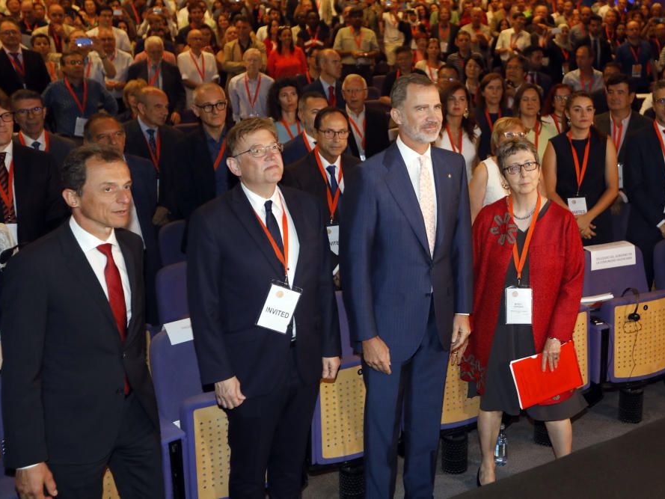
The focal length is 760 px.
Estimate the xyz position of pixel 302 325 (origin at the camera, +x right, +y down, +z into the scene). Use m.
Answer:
(-0.11, 0.28, 2.75)

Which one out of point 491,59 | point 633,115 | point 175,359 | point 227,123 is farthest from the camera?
point 491,59

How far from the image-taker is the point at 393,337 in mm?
2927

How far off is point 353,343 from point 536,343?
83cm

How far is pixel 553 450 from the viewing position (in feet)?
11.5

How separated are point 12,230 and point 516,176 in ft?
8.39

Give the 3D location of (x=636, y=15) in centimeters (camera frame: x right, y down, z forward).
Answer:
(508, -391, 1256)

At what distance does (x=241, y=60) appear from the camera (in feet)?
30.4

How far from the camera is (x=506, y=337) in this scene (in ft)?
10.6

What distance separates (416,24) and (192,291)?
35.1ft

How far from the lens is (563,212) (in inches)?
124

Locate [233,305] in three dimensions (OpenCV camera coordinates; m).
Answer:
(-0.35, 0.20, 2.67)

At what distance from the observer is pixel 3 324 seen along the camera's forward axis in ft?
7.15

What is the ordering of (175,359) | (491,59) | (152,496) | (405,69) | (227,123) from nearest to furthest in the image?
(152,496) → (175,359) → (227,123) → (405,69) → (491,59)

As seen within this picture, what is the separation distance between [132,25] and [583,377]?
8.41 m

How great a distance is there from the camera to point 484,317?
3237mm

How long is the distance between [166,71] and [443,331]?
231 inches

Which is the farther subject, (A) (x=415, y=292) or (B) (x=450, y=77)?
(B) (x=450, y=77)

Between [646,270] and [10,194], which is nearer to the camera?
[10,194]

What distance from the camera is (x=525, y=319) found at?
10.3 feet

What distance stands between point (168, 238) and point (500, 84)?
2922mm

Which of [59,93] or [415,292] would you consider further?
[59,93]

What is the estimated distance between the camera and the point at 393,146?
9.63ft
